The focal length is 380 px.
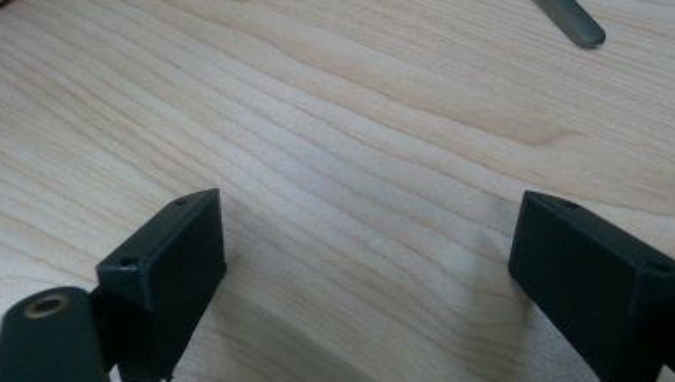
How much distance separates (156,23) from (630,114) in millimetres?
182

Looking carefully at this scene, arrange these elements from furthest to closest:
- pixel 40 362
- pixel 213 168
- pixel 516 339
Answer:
pixel 213 168
pixel 516 339
pixel 40 362

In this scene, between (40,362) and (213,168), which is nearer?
(40,362)

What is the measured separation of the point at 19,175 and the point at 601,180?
0.611 feet

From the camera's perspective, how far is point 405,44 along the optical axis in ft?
0.482

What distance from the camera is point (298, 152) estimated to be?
124 mm

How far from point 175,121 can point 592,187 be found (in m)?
0.138

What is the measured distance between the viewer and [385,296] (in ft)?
0.336

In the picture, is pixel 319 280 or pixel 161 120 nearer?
pixel 319 280

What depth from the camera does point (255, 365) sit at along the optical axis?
0.094 m

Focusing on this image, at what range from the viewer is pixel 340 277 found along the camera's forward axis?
105mm

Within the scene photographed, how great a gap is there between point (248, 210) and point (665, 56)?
0.164 m

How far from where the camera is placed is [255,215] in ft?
0.372

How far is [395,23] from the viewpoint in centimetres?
15.3

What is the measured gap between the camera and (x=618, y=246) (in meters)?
0.065

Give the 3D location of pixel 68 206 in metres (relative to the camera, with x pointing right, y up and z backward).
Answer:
(-0.084, -0.005, -0.114)

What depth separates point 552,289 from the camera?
3.07 inches

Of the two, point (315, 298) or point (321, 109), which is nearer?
point (315, 298)

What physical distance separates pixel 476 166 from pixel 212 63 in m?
0.103

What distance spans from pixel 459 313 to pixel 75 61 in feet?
0.534

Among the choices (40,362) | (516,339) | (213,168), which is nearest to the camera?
(40,362)

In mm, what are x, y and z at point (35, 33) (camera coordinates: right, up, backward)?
(-122, 64, -149)

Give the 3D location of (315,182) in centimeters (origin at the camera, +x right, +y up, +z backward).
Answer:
(-0.7, 0.3, -11.9)
